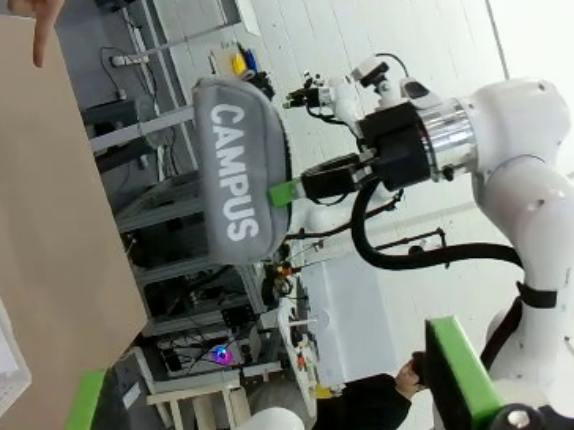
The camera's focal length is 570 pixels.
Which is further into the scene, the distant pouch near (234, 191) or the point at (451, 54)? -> point at (451, 54)
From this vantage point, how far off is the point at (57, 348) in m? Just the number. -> 0.75
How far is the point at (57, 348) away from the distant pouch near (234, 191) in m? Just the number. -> 0.37
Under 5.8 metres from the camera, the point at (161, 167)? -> yes
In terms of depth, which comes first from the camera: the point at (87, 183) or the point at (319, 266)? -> point at (87, 183)
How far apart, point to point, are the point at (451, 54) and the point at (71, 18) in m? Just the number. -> 2.74
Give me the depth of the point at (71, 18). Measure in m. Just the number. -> 2.98
